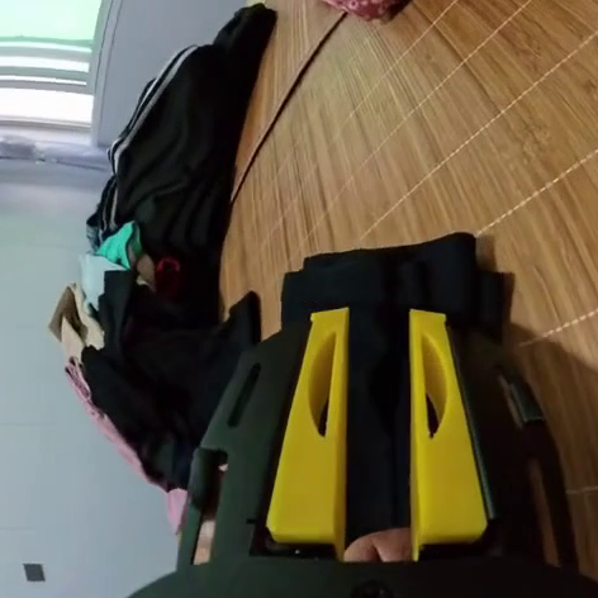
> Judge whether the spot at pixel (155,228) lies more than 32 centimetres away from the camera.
Yes
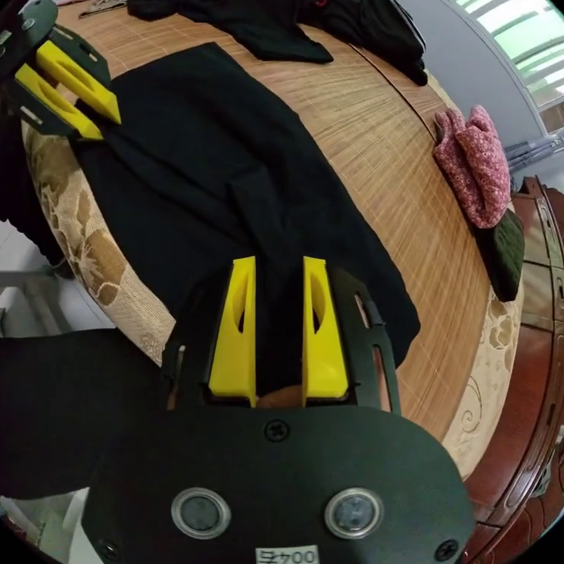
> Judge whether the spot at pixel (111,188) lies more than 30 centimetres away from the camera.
No
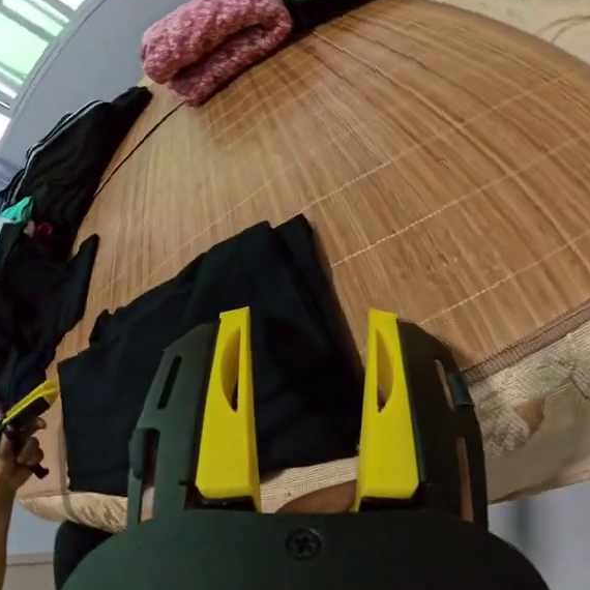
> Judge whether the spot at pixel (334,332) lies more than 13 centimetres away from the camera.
Yes
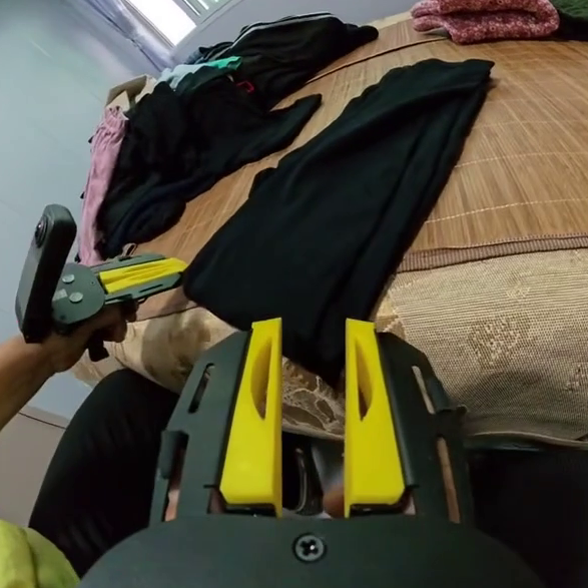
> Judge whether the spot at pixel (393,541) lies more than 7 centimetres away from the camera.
No
